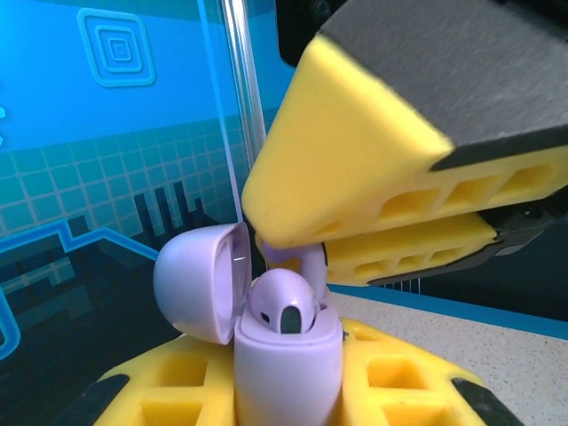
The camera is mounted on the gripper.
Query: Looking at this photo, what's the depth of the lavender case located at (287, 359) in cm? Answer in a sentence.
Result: The z-distance from the camera to the lavender case located at (287, 359) is 5.4 cm.
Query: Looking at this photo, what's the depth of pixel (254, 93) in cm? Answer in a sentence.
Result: The z-distance from the camera to pixel (254, 93) is 78.1 cm.
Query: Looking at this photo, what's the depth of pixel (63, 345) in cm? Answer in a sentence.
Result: The z-distance from the camera to pixel (63, 345) is 51.7 cm.
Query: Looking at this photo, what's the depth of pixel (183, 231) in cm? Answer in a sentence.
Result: The z-distance from the camera to pixel (183, 231) is 69.0 cm.
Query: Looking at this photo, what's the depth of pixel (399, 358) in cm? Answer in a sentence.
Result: The z-distance from the camera to pixel (399, 358) is 6.7 cm.
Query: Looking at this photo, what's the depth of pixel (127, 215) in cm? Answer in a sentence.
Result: The z-distance from the camera to pixel (127, 215) is 59.3 cm.
